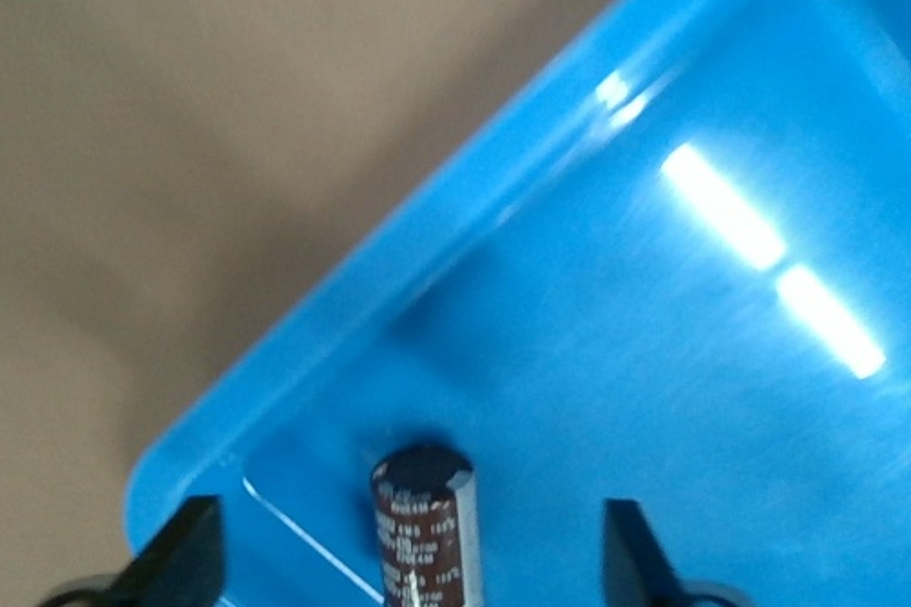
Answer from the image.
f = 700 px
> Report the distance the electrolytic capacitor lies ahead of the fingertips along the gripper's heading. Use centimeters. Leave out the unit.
2.9
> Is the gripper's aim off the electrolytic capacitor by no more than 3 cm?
Yes
